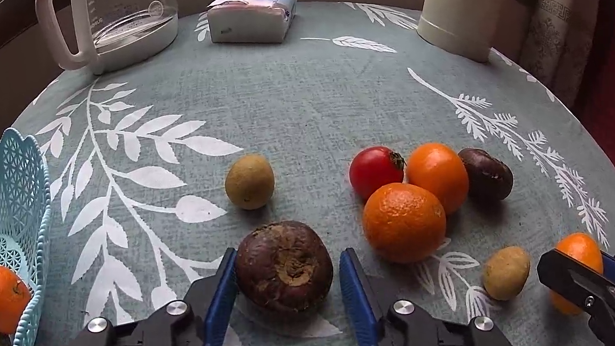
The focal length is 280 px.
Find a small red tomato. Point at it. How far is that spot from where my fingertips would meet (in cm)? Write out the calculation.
Where the fingertips would meet: pixel (287, 259), depth ≈ 13.1 cm
Small red tomato: pixel (376, 167), depth ≈ 13.5 cm
Ahead = object depth − fingertip depth = 13.5 − 13.1 = 0.4 cm
Right of the fingertips ≈ 4.5 cm
Down from the fingertips ≈ -4.5 cm
Distance = √(ahead² + right² + down²) = √(0.4² + 4.5² + (-4.5)²) = 6.4 cm
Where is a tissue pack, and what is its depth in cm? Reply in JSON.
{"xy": [257, 11], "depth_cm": 26.4}
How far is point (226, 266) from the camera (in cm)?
10.6
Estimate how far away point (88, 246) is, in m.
0.129
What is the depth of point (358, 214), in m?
0.145
